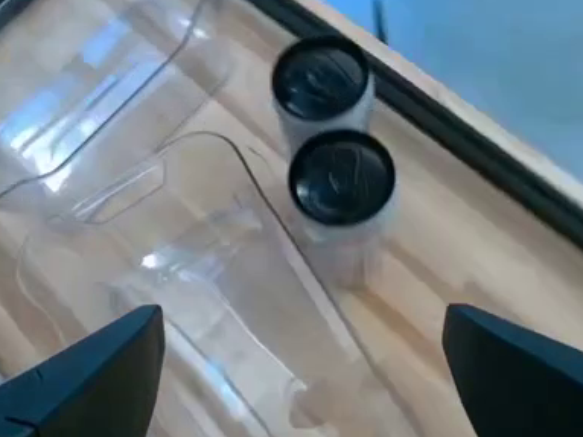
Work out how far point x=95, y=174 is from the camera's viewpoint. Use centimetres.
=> That's 45 centimetres.
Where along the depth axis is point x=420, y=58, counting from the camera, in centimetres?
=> That's 144 centimetres.
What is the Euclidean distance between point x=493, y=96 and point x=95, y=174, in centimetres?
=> ~122 centimetres
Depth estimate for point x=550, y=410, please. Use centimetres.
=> Point x=550, y=410 sits about 7 centimetres away.
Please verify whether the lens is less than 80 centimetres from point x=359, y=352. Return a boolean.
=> True
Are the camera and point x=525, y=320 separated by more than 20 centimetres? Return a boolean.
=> True
